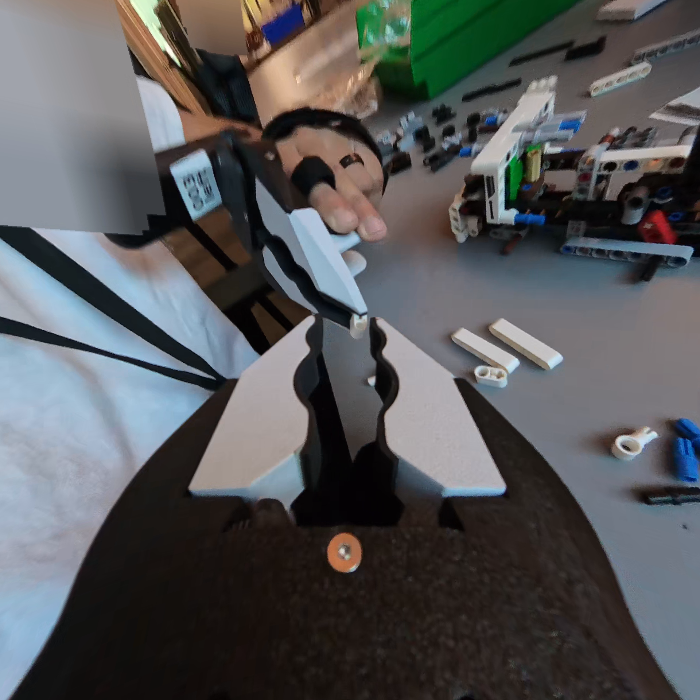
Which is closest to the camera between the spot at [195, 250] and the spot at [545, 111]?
The spot at [545, 111].

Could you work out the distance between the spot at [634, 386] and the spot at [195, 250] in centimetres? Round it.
257 cm.

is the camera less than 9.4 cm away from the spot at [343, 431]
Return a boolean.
False

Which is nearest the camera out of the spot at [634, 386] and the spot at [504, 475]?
The spot at [504, 475].

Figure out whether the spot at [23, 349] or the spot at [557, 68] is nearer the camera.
The spot at [23, 349].

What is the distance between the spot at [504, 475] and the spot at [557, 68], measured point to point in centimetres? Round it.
45 cm.

